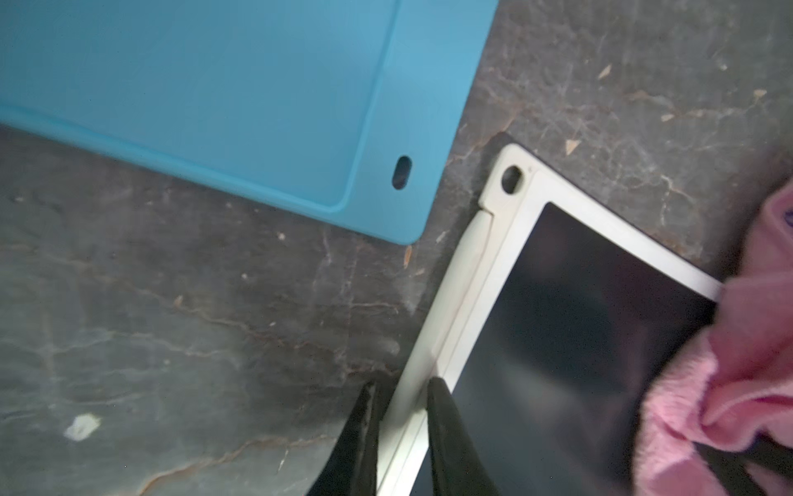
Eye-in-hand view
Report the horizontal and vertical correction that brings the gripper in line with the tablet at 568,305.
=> 2.3 inches to the right, 1.0 inches up
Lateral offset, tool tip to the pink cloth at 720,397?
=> 5.1 inches to the right
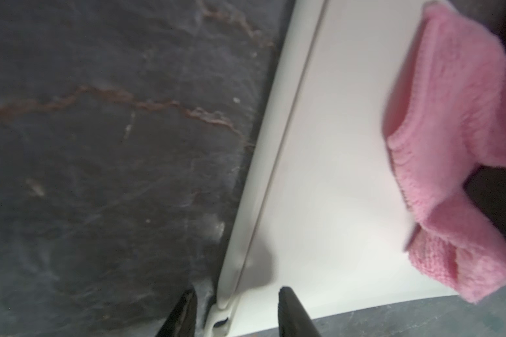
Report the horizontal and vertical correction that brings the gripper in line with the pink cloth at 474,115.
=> 4.4 inches to the right, 2.6 inches up
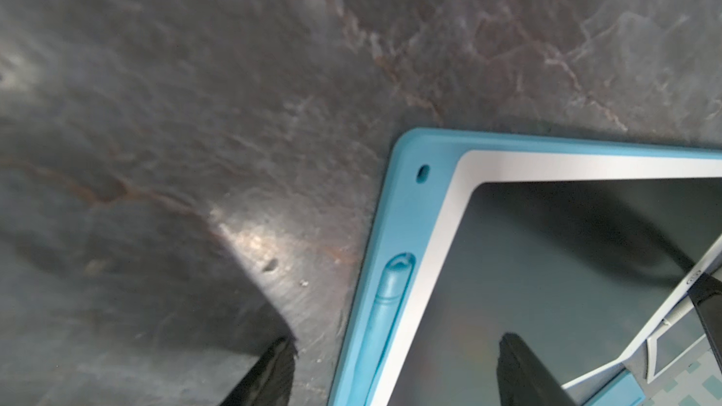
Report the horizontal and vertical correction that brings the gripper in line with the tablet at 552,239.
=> 2.3 inches to the right, 0.5 inches up
